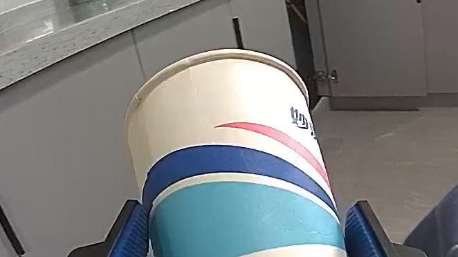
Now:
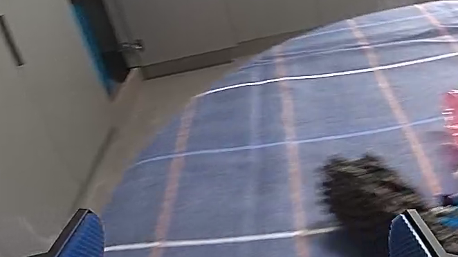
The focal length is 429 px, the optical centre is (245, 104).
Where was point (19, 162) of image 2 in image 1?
hidden
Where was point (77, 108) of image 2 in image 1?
hidden
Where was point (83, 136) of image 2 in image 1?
hidden
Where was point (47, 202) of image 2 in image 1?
hidden
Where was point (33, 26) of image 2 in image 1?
[258, 36]
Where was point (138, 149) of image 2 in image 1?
hidden
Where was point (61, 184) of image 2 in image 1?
hidden
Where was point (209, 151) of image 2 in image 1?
out of view
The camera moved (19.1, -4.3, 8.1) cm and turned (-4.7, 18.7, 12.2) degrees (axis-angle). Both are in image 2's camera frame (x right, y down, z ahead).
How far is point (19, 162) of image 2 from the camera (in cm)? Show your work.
Same point in image 1: hidden, so can't triangulate
Depth by eye ≈ 97.6 cm
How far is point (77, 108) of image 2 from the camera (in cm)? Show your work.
Same point in image 1: hidden, so can't triangulate
Depth by eye ≈ 131.5 cm
